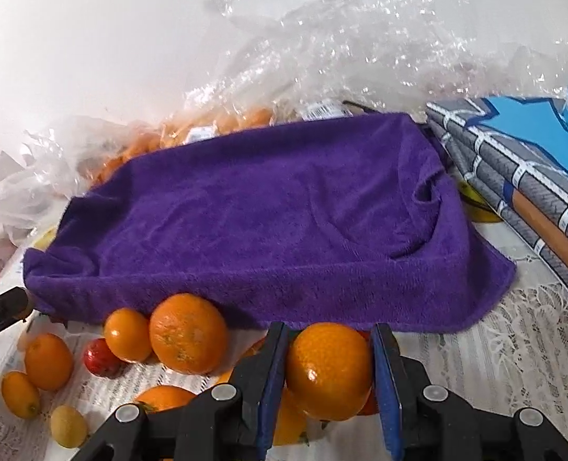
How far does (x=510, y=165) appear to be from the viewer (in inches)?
6.27

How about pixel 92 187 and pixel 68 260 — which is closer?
pixel 68 260

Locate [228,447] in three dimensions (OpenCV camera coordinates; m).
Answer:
(-0.015, 0.049, 0.061)

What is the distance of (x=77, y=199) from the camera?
0.924 ft

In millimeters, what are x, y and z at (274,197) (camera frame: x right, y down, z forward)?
(-8, -28, 269)

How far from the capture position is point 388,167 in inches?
10.07

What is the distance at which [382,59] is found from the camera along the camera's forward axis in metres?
0.35

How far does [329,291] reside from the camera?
0.15 meters

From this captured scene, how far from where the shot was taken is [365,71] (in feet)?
1.14

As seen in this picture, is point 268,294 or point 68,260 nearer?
point 268,294

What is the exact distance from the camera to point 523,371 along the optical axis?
10.8 cm

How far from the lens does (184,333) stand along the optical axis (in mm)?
143

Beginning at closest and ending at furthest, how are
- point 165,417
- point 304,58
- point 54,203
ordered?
point 165,417, point 304,58, point 54,203

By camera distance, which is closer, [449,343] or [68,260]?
[449,343]

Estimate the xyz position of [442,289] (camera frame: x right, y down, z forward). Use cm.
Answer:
(7.1, 2.6, 13.0)

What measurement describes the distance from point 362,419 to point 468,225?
11.4cm

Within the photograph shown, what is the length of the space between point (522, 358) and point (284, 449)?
119 mm

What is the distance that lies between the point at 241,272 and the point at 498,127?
0.699 feet

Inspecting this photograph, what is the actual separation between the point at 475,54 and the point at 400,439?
16.75 inches

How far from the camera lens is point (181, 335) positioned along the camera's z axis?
143 millimetres

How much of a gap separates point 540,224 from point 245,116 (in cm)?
33.3

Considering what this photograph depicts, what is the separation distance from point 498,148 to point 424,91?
0.18 meters

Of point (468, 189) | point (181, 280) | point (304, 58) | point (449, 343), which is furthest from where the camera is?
point (304, 58)
